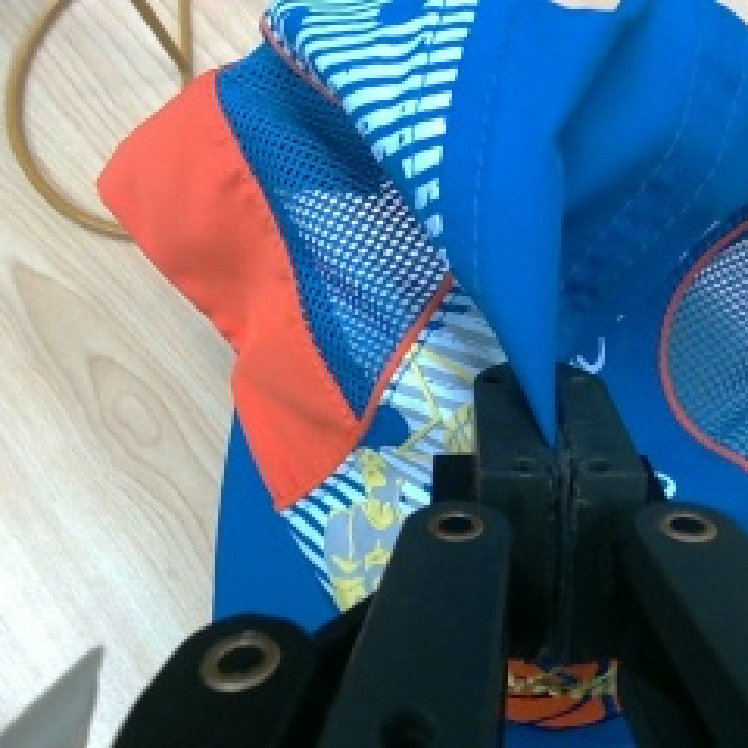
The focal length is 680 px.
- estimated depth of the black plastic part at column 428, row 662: 6.6 centimetres
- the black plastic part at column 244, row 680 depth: 6.8 centimetres
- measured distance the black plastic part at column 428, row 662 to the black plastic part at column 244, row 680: 1.9 centimetres
